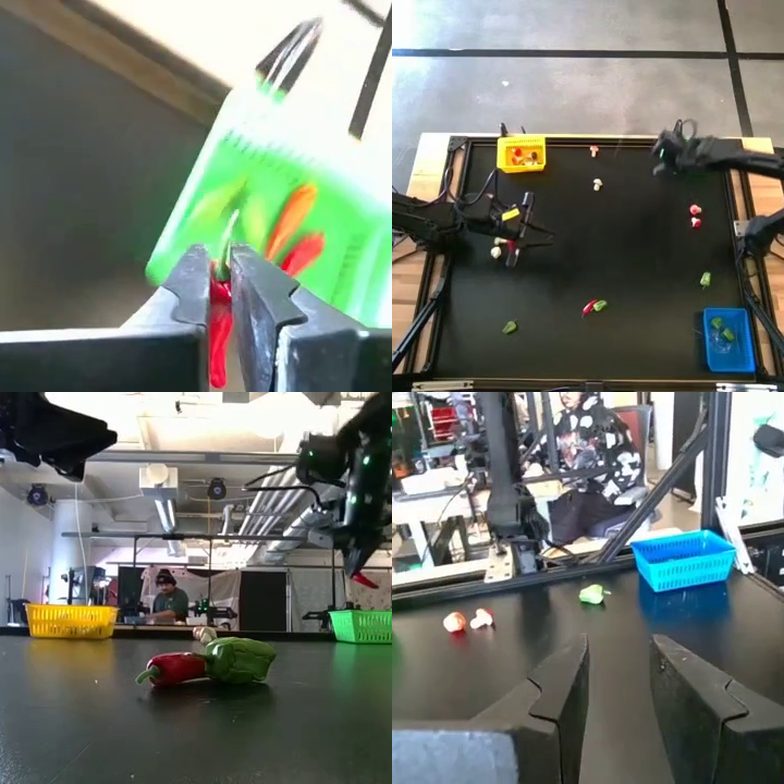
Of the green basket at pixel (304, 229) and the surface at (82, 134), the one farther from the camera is the green basket at pixel (304, 229).
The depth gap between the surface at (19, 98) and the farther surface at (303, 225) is 4.5 cm.
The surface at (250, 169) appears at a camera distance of 23.8 cm.
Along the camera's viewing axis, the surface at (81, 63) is 22.7 cm out.
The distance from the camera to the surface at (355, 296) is 23.6 cm.
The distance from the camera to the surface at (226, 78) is 24.7 cm.
